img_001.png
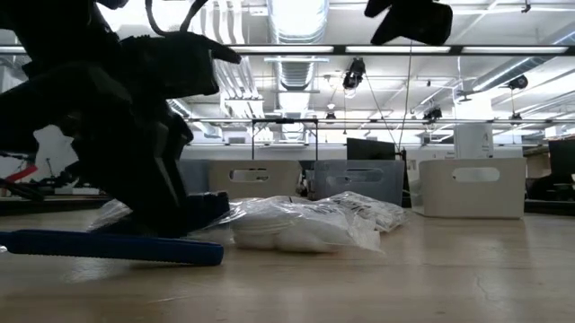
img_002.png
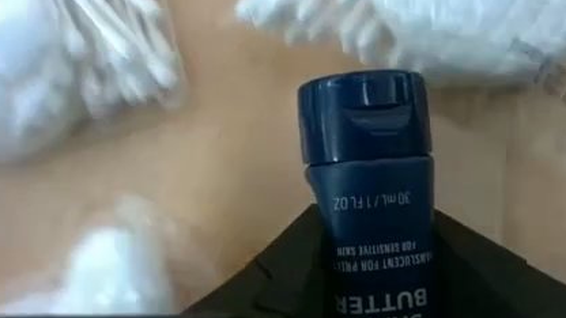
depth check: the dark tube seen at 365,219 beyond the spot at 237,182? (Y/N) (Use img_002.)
N
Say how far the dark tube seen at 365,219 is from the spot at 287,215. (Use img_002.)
~1.5 inches
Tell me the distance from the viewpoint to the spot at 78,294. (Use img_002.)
~3.9 inches
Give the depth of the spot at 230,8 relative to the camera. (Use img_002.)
~5.3 inches
